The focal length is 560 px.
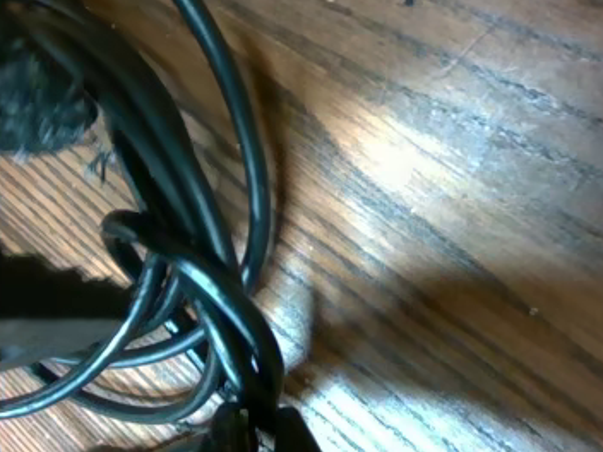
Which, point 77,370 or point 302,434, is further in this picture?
point 77,370

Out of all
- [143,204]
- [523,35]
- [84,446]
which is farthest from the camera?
[84,446]

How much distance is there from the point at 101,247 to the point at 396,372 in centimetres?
7.5

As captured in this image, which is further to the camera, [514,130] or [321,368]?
[321,368]

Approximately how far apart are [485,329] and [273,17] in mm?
64

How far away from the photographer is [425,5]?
0.277 ft

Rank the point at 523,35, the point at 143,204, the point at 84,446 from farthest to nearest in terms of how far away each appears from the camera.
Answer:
the point at 84,446
the point at 143,204
the point at 523,35

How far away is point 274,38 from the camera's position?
97 mm

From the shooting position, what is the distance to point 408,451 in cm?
10.5

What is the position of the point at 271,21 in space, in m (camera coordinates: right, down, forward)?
(-0.005, -0.035, 0.096)

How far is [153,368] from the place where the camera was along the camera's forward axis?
0.430ft

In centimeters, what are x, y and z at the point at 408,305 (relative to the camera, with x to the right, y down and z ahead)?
(1.8, 1.4, 9.8)

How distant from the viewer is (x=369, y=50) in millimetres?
90

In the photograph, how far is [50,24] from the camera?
0.339 ft

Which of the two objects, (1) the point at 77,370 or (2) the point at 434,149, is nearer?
(2) the point at 434,149

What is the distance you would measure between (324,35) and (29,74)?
0.05 meters

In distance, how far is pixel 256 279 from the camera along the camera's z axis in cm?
10.8

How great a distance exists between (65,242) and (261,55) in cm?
7.3

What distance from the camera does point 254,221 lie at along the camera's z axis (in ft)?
0.34

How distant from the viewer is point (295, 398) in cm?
11.5

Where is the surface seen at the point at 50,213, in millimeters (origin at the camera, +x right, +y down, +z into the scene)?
(-63, -3, 137)
